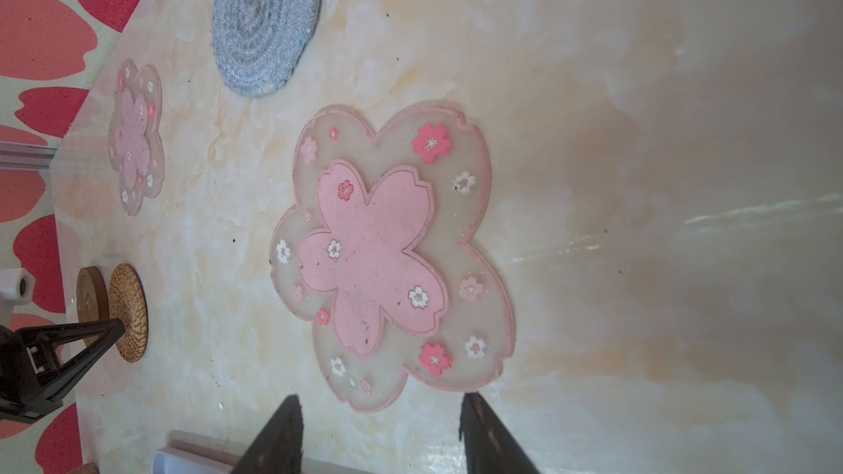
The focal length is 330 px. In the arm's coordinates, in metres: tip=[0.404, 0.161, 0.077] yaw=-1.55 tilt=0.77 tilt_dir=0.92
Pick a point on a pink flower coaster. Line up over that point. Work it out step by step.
Pink flower coaster: at (403, 302)
Going straight down, the gripper lands at: (462, 347)
Error right in the image ≈ -0.030 m
Error up in the image ≈ 0.014 m
Image right, in the arm's axes = (cos(yaw), sin(yaw)) = (cos(-1.55), sin(-1.55)) = (0.021, -1.000)
Image up, in the arm's axes = (-sin(yaw), cos(yaw)) = (1.000, 0.021)
Move = error right * image right + error up * image up = -0.030 * (0.021, -1.000) + 0.014 * (1.000, 0.021) = (0.013, 0.030) m
New position = tip + move = (0.404, 0.161) + (0.013, 0.030) = (0.417, 0.191) m
Length of the move = sqrt(0.013^2 + 0.030^2) = 0.033 m
Lined up before moving (within 0.02 m)? 0.033 >= 0.02, so no
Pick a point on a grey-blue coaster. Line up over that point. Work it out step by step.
Grey-blue coaster: at (267, 5)
Going straight down, the gripper lands at: (462, 347)
Error right in the image ≈ -0.122 m
Error up in the image ≈ 0.176 m
Image right, in the arm's axes = (cos(yaw), sin(yaw)) = (cos(-1.55), sin(-1.55)) = (0.021, -1.000)
Image up, in the arm's axes = (-sin(yaw), cos(yaw)) = (1.000, 0.021)
Move = error right * image right + error up * image up = -0.122 * (0.021, -1.000) + 0.176 * (1.000, 0.021) = (0.173, 0.126) m
New position = tip + move = (0.404, 0.161) + (0.173, 0.126) = (0.577, 0.287) m
Length of the move = sqrt(0.173^2 + 0.126^2) = 0.214 m
Lined up before moving (within 0.02 m)? 0.214 >= 0.02, so no
